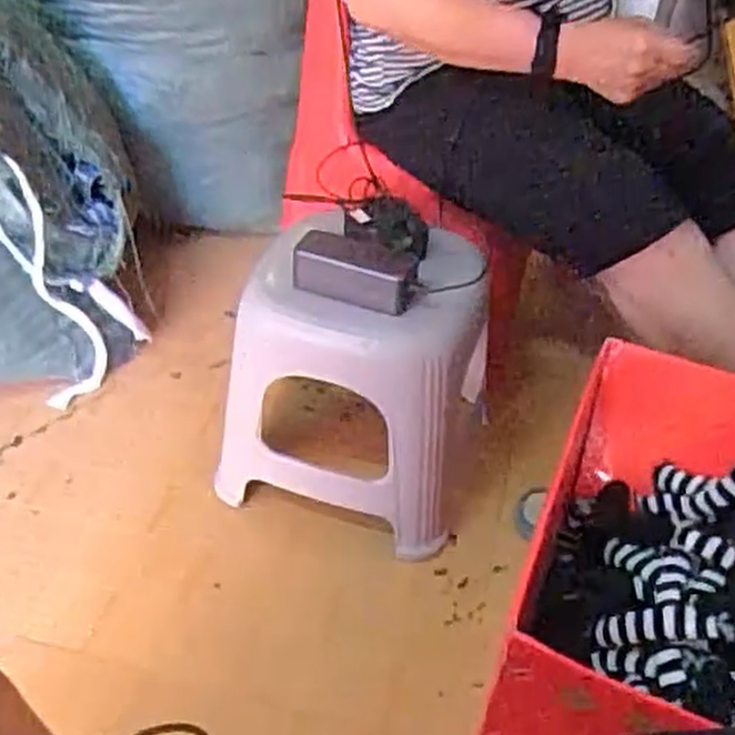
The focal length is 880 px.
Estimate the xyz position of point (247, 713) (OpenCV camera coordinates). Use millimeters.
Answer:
(-136, 391, 988)

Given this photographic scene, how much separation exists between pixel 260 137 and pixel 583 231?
0.701 metres

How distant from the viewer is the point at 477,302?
3.196 feet

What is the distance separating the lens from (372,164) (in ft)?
4.269

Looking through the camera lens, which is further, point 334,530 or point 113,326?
point 113,326

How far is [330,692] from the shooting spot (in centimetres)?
99.6

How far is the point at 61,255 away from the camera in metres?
1.245

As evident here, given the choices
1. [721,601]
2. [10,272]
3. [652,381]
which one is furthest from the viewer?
[10,272]

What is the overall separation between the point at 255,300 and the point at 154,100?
67.5 centimetres

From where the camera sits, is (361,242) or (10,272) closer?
(361,242)

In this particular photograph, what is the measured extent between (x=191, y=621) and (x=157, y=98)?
0.930m

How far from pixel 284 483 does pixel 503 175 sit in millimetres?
517

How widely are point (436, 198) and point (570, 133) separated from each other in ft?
0.748

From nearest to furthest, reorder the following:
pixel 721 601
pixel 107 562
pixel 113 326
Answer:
pixel 721 601 < pixel 107 562 < pixel 113 326

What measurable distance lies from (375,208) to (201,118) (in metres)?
0.691

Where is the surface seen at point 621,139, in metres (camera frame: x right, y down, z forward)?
(0.324, -0.291, 1.123)

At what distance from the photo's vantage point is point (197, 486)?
122.9 centimetres

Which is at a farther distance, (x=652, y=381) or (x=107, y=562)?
(x=107, y=562)

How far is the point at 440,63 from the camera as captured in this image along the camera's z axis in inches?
44.34

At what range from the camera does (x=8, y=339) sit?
4.040ft

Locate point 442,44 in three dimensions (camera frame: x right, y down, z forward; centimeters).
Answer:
(9.3, -40.3, 109.6)

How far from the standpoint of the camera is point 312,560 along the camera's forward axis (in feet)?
3.653

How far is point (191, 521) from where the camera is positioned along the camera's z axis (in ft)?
3.798
